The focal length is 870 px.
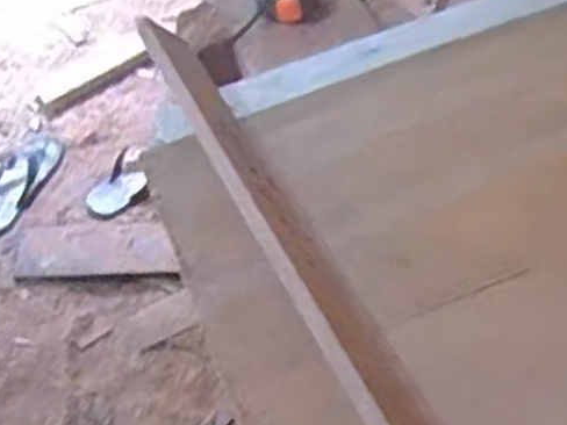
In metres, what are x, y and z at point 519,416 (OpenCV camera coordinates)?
(0.189, 0.163, 0.686)

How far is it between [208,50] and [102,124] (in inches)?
40.08

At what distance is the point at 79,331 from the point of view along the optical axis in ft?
5.521

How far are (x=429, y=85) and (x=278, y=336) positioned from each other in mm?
364

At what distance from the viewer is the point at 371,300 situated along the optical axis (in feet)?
2.424

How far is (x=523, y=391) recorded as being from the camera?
0.699 m

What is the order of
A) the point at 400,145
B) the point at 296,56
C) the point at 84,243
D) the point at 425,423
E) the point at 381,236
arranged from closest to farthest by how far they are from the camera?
the point at 425,423, the point at 381,236, the point at 400,145, the point at 296,56, the point at 84,243

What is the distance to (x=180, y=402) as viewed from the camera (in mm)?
1583

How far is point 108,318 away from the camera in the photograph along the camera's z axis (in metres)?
1.706

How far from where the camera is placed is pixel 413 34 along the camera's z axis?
1003 mm

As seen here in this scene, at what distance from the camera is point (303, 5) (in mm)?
1037

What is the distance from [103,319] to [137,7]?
0.926m

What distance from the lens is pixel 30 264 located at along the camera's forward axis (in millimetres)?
1782

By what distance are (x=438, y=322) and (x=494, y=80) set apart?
32.9 cm

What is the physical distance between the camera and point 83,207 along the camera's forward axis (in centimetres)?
189.0

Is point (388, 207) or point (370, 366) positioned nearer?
point (370, 366)

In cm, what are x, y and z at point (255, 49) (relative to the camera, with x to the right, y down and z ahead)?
(-3.3, -19.3, 104.4)

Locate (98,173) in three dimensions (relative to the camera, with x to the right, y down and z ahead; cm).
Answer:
(-41.6, -8.7, 198.9)

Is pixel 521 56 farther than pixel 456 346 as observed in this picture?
Yes

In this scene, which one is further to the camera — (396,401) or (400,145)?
(400,145)

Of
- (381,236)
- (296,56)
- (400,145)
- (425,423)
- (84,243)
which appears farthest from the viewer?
(84,243)

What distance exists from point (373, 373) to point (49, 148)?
55.44 inches

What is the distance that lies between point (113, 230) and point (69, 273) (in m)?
0.125
